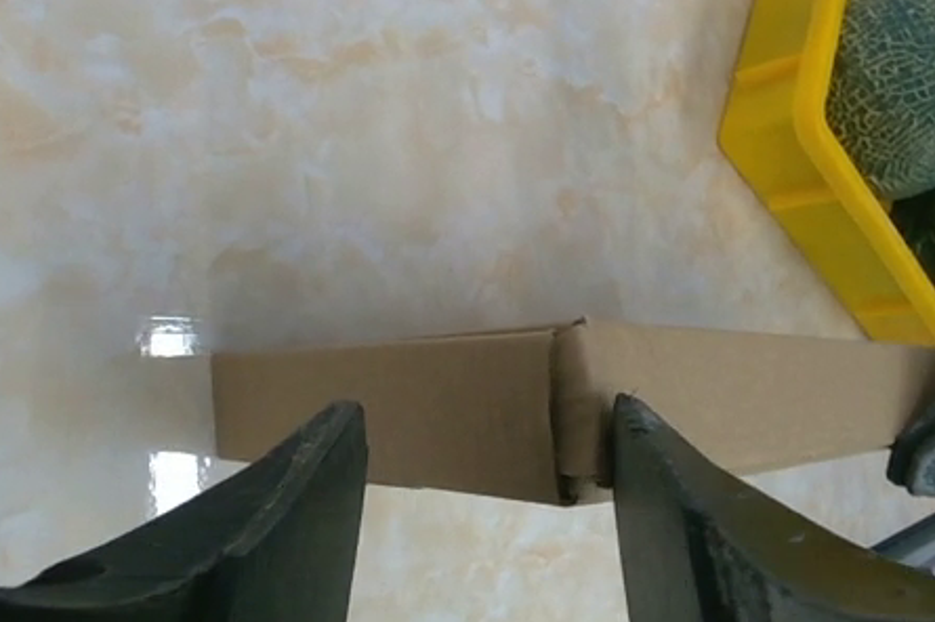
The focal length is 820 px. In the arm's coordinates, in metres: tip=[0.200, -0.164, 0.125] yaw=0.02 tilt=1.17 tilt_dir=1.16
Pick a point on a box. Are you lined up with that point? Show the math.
Box: pixel (406, 412)
Going straight down, the gripper lands at: (457, 417)
Offset right in the image ≈ 0.005 m (measured parallel to the ground, though from here the point appears left of the landing spot)
Offset up in the image ≈ 0.001 m
Image right, in the arm's axes = (cos(yaw), sin(yaw)) = (cos(0.02), sin(0.02)) = (1.000, 0.020)
Image up, in the arm's axes = (-sin(yaw), cos(yaw)) = (-0.020, 1.000)
Move = offset right × image right + offset up × image up = 0.005 × (1.000, 0.020) + 0.001 × (-0.020, 1.000) = (0.005, 0.001) m
New position = tip + move = (0.200, -0.164) + (0.005, 0.001) = (0.205, -0.163) m
Length of the move = √(0.005² + 0.001²) = 0.005 m
Lined up (within 0.02 m)? 0.005 < 0.02, so yes
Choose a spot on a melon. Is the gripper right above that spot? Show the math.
Melon: pixel (927, 80)
Going straight down, the gripper lands at: (457, 417)
Offset right in the image ≈ 0.312 m
Offset up in the image ≈ 0.158 m
Image right, in the arm's axes = (cos(yaw), sin(yaw)) = (cos(0.02), sin(0.02)) = (1.000, 0.020)
Image up, in the arm's axes = (-sin(yaw), cos(yaw)) = (-0.020, 1.000)
Move = offset right × image right + offset up × image up = 0.312 × (1.000, 0.020) + 0.158 × (-0.020, 1.000) = (0.309, 0.164) m
New position = tip + move = (0.200, -0.164) + (0.309, 0.164) = (0.509, 0.000) m
Length of the move = √(0.309² + 0.164²) = 0.350 m
Lined up (within 0.02 m)? 0.350 ≥ 0.02, so no
